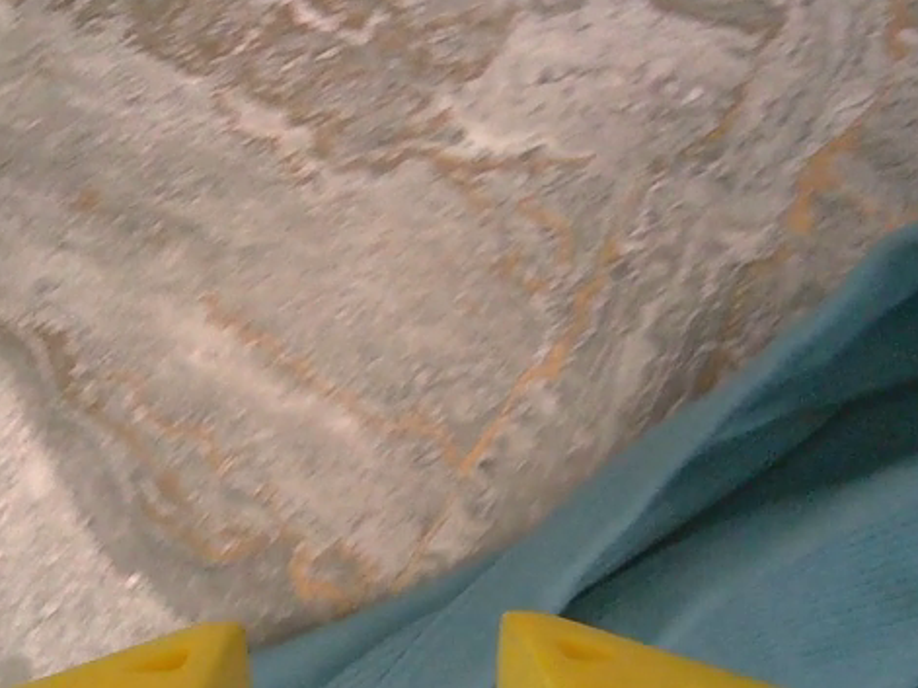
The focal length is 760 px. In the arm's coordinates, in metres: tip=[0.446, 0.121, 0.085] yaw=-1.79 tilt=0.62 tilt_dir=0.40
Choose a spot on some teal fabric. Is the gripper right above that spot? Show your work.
Teal fabric: at (788, 538)
Where the gripper would land: (487, 562)
Gap right in the image ≈ 0.052 m
Gap up in the image ≈ 0.006 m
Image right, in the arm's axes = (cos(yaw), sin(yaw)) = (cos(-1.79), sin(-1.79)) = (-0.217, -0.976)
Image up, in the arm's axes = (-sin(yaw), cos(yaw)) = (0.976, -0.217)
Move = gap right · image right + gap up · image up = 0.052 · (-0.217, -0.976) + 0.006 · (0.976, -0.217) = (-0.005, -0.052) m
New position = tip + move = (0.446, 0.121) + (-0.005, -0.052) = (0.441, 0.069) m
Length of the move = √((-0.005)² + (-0.052)²) = 0.052 m
Lined up (within 0.02 m)? 0.052 ≥ 0.02, so no
